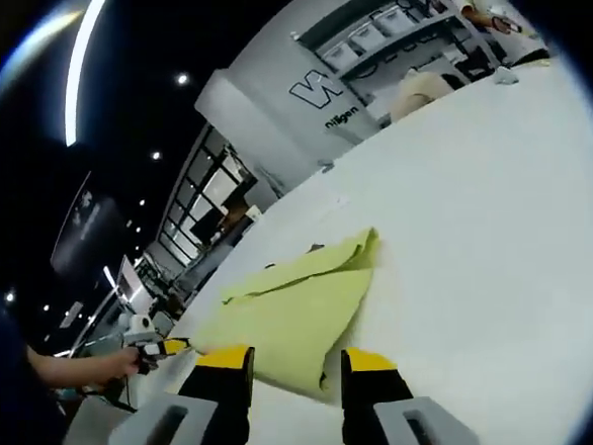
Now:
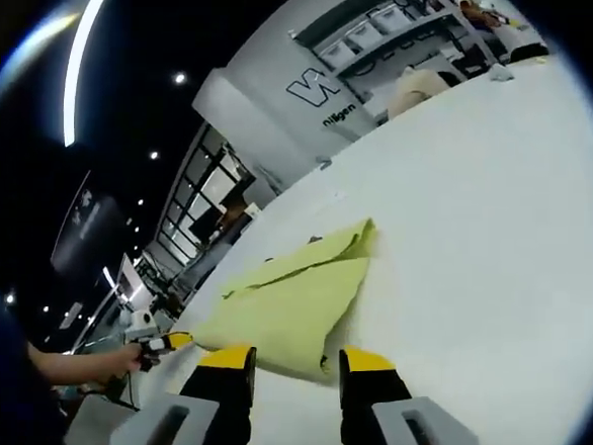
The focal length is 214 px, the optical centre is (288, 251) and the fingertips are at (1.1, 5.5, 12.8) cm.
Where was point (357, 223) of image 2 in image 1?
[360, 232]
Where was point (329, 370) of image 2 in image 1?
[328, 389]
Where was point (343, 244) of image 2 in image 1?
[345, 254]
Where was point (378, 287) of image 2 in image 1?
[382, 296]
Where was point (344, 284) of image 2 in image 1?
[345, 298]
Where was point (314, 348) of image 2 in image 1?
[313, 361]
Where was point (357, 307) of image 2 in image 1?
[359, 322]
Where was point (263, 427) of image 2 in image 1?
[262, 432]
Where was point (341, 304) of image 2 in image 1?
[342, 321]
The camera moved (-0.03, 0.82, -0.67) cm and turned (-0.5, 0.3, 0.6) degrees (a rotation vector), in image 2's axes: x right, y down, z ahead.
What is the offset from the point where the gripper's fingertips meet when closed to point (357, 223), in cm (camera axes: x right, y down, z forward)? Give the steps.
Match in image 1: (360, 232)
Lens distortion: small
With the camera's turn undone = (360, 232) rotated by (0.5, -0.3, -0.6) degrees = (359, 229)
Parallax in y = 229 - 223 = 6 px, too small to triangulate
Depth ~ 26.9 cm
Right of the camera ~ 9.1 cm
Down from the camera ~ -3.8 cm
Offset = (right, down, depth) - fingertips = (9.1, -3.8, 26.9) - (1.1, 5.5, 12.8) = (8.0, -9.3, 14.1) cm
Would the fingertips close on that exact spot? no
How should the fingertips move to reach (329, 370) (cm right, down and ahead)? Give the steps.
Match in image 1: (328, 389)
Lens distortion: too large to triangulate
Depth ~ 14.6 cm
Right of the camera ~ 3.2 cm
Down from the camera ~ 9.3 cm
Offset = (right, down, depth) - fingertips = (3.2, 9.3, 14.6) - (1.1, 5.5, 12.8) = (2.1, 3.8, 1.8) cm
Would the fingertips close on that exact spot? no
